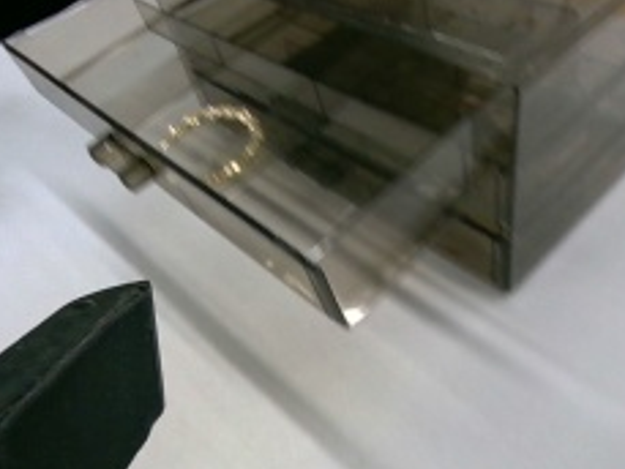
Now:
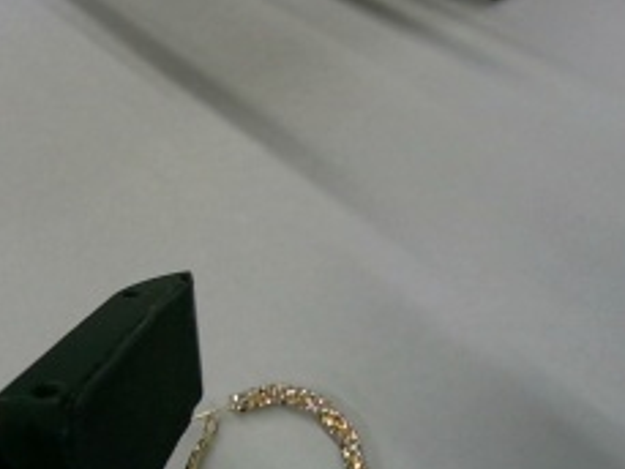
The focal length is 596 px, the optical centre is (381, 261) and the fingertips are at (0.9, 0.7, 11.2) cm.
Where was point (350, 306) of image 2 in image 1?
out of view
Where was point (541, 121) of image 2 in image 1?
[550, 423]
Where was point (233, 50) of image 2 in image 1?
[284, 336]
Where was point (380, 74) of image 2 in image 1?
[412, 369]
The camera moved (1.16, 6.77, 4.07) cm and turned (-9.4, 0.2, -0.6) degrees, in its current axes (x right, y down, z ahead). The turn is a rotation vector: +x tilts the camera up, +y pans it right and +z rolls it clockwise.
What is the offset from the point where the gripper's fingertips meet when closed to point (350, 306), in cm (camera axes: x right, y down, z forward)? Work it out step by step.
In image 1: out of view, so can't triangulate
Depth ≈ 15.6 cm
Right of the camera = (x − centre x) × depth / focal length = (350 − 381) × 15.6 / 596 = -0.8 cm
Down from the camera = (y − centre y) × depth / focal length = (306 − 261) × 15.6 / 596 = 1.2 cm
From the fingertips = (right, down, depth) − fingertips = (-0.8, 1.2, 15.6) − (0.9, 0.7, 11.2) = (-1.7, 0.5, 4.4) cm
Between the fingers? no
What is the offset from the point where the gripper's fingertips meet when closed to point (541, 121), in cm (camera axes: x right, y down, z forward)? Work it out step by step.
In image 1: (550, 423)
Lens distortion: small
Corrected for the turn = (550, 423) rotated by (9.4, -0.2, 0.6) degrees = (542, 323)
Disparity in y = 323 − 121 = 202 px
Pixels from centre = 323 − 261 = 62 px
Depth = (focal length × move down − pixels from centre × move ahead) / disparity = (596 × 6.77 − 62 × 4.07) / 202 = (4034.92 − 252.34) / 202 = 3782.58 / 202 = 18.7 cm
Right of the camera = (x − centre x) × depth / focal length = (541 − 381) × 18.7 / 596 = 5.0 cm
Down from the camera = (y − centre y) × depth / focal length = (121 − 261) × 18.7 / 596 = -4.4 cm
From the fingertips = (right, down, depth) − fingertips = (5.0, -4.4, 18.7) − (0.9, 0.7, 11.2) = (4.1, -5.1, 7.5) cm
Between the fingers? no
